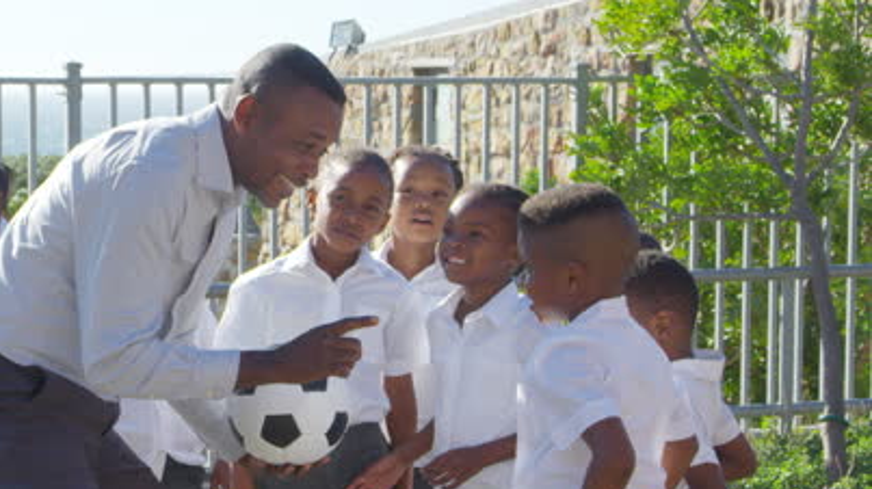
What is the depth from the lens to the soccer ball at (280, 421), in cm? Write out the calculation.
Opposite edges: (229, 421), (349, 421)
Physical size across the line of sight: about 29.5 cm
Apparent size = 349 - 229 = 120 px
Focal length: about 1710 px
Distance from the camera = focal length * physical size / apparent size = 1710 * 29.5 / 120 = 420.4 cm
